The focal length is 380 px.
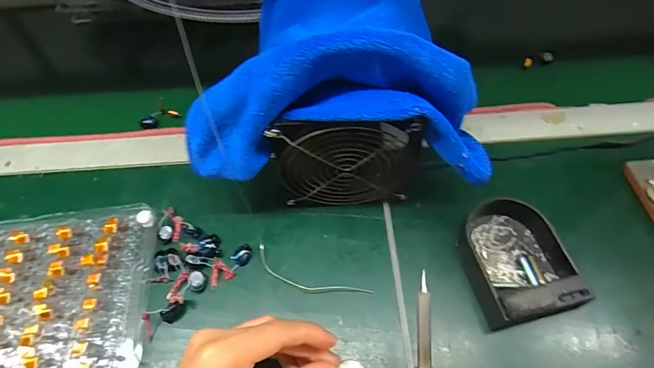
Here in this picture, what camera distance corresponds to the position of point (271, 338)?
0.237 m

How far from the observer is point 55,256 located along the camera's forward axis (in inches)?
13.28

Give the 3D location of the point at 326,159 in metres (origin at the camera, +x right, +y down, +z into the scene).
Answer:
(-0.001, -0.020, 0.316)

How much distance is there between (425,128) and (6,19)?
111.3cm

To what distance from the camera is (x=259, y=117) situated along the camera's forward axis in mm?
275

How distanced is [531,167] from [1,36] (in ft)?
4.099

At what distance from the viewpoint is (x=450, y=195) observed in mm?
373

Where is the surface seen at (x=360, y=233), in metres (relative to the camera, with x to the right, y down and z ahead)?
(0.032, 0.047, 0.362)

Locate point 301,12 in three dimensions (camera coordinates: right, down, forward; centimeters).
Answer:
(-2.0, -13.6, 30.4)

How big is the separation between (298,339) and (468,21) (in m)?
1.043

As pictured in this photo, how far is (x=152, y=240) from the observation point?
35.7cm

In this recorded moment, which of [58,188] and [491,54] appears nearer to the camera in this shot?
[58,188]

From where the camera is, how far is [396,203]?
376 mm

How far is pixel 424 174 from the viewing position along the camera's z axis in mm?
381

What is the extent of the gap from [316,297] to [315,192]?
0.094 meters

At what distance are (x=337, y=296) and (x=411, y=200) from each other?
0.388ft

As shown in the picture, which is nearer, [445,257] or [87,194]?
[445,257]

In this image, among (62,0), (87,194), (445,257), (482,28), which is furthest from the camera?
(482,28)

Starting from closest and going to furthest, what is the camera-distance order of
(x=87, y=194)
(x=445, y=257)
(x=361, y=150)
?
1. (x=361, y=150)
2. (x=445, y=257)
3. (x=87, y=194)

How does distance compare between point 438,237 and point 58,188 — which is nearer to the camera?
point 438,237

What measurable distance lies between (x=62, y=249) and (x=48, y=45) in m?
0.957

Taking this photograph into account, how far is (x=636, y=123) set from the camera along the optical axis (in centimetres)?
40.8

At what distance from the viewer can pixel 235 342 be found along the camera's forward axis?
0.226 meters
